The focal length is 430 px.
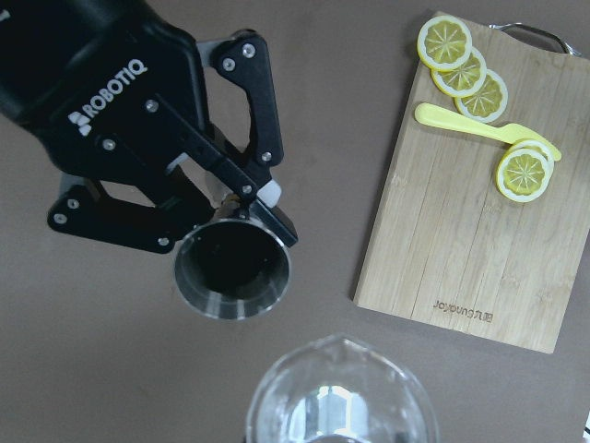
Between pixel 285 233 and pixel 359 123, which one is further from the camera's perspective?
pixel 359 123

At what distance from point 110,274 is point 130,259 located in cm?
2.7

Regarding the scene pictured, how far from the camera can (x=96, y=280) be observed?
17.98 inches

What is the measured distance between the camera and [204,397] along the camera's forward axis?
47.4 cm

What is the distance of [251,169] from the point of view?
0.793 ft

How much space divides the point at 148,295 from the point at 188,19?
0.297 metres

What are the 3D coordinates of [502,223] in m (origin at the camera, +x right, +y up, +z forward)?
(0.229, -0.004, 0.472)

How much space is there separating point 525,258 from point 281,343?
0.950 feet

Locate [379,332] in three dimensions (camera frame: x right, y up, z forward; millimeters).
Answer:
(95, -128, 486)

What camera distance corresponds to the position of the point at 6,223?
44.6cm

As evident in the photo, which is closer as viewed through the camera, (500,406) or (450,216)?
(450,216)

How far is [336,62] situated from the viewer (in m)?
0.464

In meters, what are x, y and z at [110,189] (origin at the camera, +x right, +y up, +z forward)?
(-0.197, 0.032, 0.452)

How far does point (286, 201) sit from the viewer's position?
469mm

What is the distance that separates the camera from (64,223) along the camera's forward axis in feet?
0.718

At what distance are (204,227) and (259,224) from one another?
2.8 centimetres

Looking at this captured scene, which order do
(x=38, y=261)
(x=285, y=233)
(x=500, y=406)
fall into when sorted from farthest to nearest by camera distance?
1. (x=500, y=406)
2. (x=38, y=261)
3. (x=285, y=233)

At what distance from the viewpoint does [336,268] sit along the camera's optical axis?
47.7 centimetres

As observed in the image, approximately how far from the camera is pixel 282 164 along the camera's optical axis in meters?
0.466

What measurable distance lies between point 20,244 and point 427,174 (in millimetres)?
439

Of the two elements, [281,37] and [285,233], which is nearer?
[285,233]

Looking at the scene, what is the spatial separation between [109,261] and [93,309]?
5.5cm

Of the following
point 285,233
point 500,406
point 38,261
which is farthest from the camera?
point 500,406
